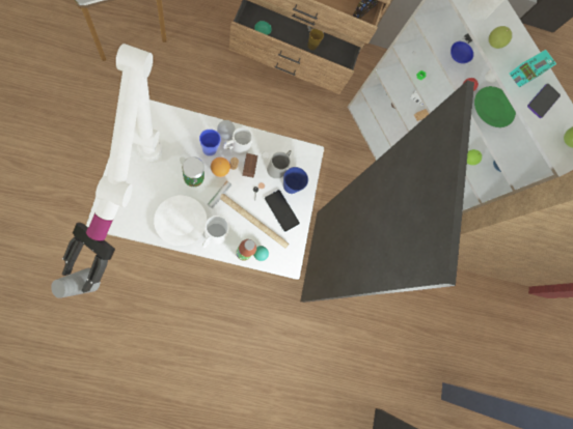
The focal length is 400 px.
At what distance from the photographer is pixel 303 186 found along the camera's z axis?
4.738ft

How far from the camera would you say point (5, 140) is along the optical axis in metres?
2.130

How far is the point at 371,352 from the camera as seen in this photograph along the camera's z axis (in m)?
2.265

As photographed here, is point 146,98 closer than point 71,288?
No

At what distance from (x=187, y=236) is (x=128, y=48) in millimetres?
624

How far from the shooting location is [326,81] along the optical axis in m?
2.378

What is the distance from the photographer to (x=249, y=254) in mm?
1263

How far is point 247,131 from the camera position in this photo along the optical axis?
4.680 ft

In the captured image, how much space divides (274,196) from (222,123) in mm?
317

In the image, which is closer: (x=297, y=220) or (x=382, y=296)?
(x=297, y=220)

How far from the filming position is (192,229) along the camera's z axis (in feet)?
4.504

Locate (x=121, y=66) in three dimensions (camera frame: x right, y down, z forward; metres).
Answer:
(-0.402, -0.361, 0.969)

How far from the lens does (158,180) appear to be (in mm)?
1393

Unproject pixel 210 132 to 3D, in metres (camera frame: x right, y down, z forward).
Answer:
(-0.266, -0.286, 1.391)

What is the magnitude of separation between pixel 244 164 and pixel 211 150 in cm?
12.9

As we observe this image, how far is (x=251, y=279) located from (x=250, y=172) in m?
0.950

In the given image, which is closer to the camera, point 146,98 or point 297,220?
point 146,98
